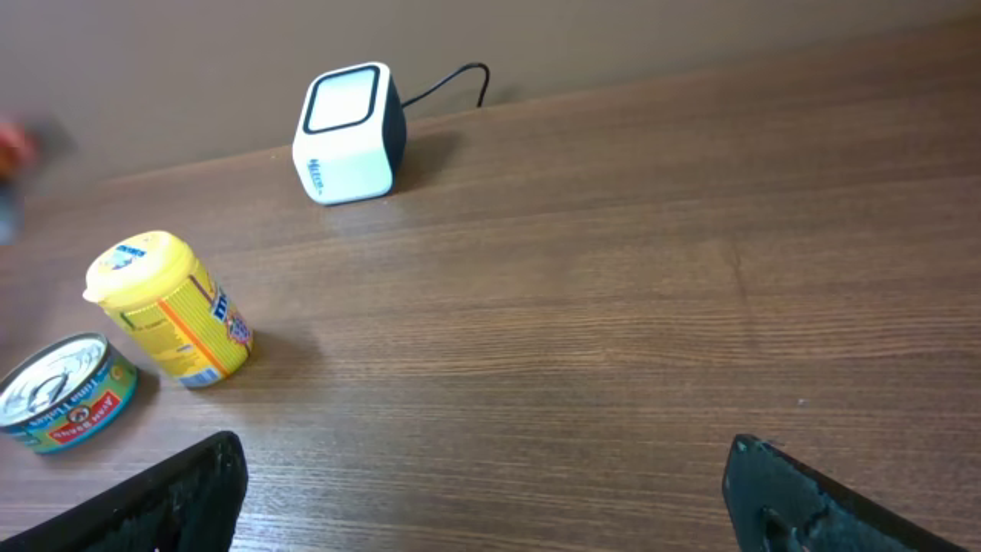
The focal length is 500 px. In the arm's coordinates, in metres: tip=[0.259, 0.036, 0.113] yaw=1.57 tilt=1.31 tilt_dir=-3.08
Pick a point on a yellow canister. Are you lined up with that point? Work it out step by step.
Yellow canister: pixel (155, 290)
Where the gripper would land if lowered straight down: below the image
Error right in the image ~ -0.201 m
Error up in the image ~ 0.153 m
Image right, in the arm's axes = (cos(yaw), sin(yaw)) = (cos(1.57), sin(1.57)) = (0.001, 1.000)
Image up, in the arm's axes = (-sin(yaw), cos(yaw)) = (-1.000, 0.001)
Move = error right * image right + error up * image up = -0.201 * (0.001, 1.000) + 0.153 * (-1.000, 0.001) = (-0.153, -0.201) m
Target = tip + move = (0.259, 0.036) + (-0.153, -0.201) = (0.106, -0.165) m
Distance to move = sqrt((-0.153)**2 + (-0.201)**2) = 0.253 m
Lined up (within 0.02 m)? 0.253 >= 0.02, so no
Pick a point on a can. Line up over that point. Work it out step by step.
Can: pixel (66, 391)
Where the gripper would land if lowered straight down: below the image
Error right in the image ~ -0.288 m
Error up in the image ~ 0.134 m
Image right, in the arm's axes = (cos(yaw), sin(yaw)) = (cos(1.57), sin(1.57)) = (0.001, 1.000)
Image up, in the arm's axes = (-sin(yaw), cos(yaw)) = (-1.000, 0.001)
Move = error right * image right + error up * image up = -0.288 * (0.001, 1.000) + 0.134 * (-1.000, 0.001) = (-0.134, -0.288) m
Target = tip + move = (0.259, 0.036) + (-0.134, -0.288) = (0.125, -0.252) m
Distance to move = sqrt((-0.134)**2 + (-0.288)**2) = 0.318 m
Already lined up (within 0.02 m)? 0.318 >= 0.02, so no
